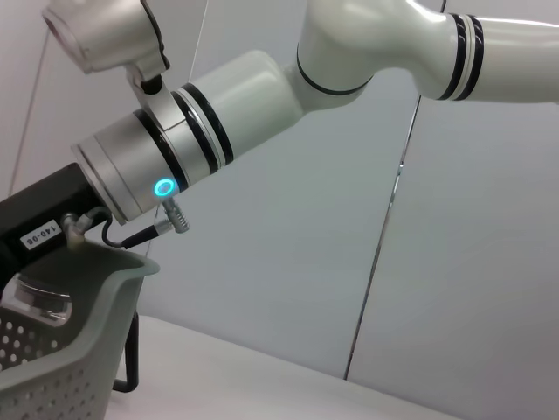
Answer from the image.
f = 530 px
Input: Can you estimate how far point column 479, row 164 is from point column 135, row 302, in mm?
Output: 646 mm
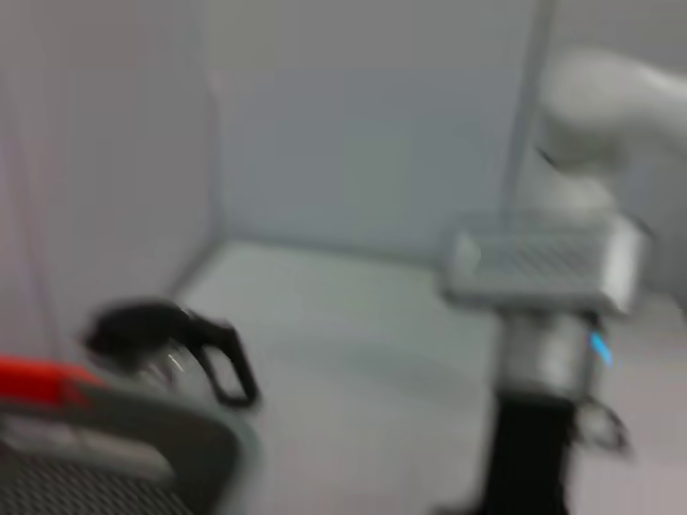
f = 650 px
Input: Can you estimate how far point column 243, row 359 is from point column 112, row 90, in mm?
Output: 277 mm
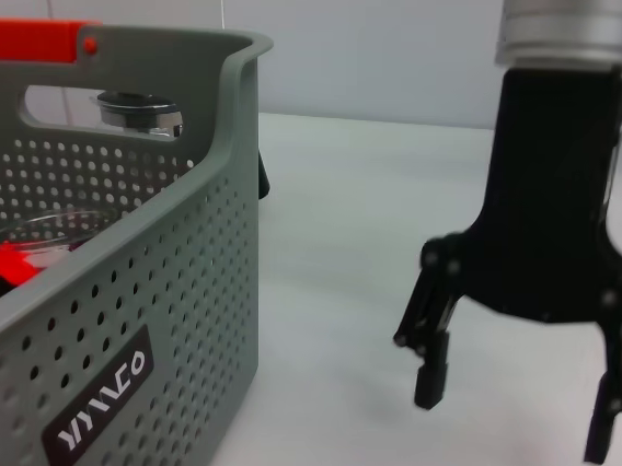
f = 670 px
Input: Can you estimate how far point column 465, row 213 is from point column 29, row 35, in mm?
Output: 376 mm
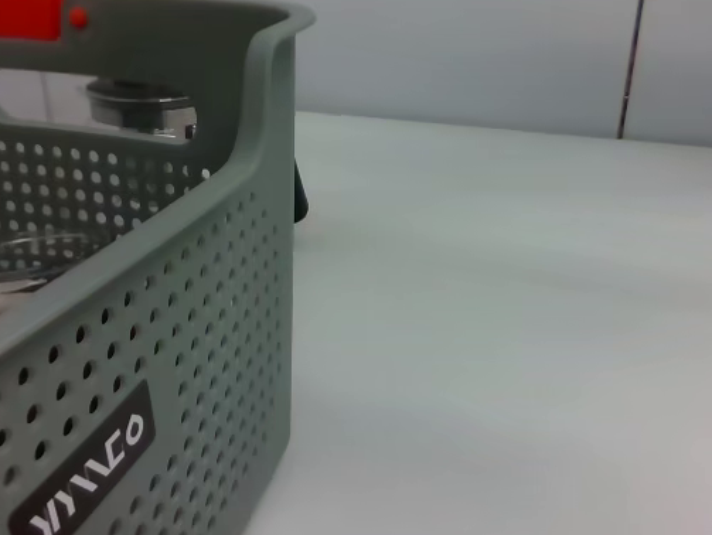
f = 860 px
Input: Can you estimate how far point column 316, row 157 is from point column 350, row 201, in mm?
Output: 109 mm
